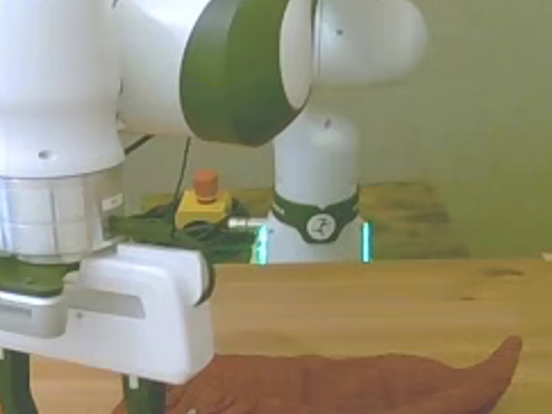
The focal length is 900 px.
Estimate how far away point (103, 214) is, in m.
0.529
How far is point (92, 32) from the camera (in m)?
0.492
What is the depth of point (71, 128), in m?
0.504
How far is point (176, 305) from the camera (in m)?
0.517
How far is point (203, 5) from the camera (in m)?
0.522
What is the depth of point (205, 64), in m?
0.516
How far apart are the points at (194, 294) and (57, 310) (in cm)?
9.4
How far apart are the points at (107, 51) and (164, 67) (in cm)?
4.1
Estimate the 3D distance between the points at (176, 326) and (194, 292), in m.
0.023
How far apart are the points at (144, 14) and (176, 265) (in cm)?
15.3
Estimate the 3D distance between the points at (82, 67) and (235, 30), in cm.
8.9
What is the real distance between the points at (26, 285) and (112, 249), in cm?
7.0
